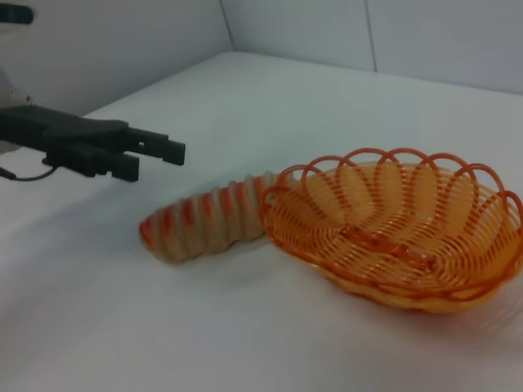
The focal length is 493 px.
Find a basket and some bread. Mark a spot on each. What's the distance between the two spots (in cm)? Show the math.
Basket: pixel (393, 229), depth ≈ 37.0 cm
Bread: pixel (207, 226), depth ≈ 41.6 cm
Gap across the image ≈ 14.4 cm
Depth gap = 41.6 - 37.0 = 4.6 cm
Straight-line distance = √(gap across the image² + depth gap²) = √(14.4² + 4.6²) = 15.1 cm
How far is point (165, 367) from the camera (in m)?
0.34
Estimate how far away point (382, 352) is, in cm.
30.0
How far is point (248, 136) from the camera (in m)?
0.62
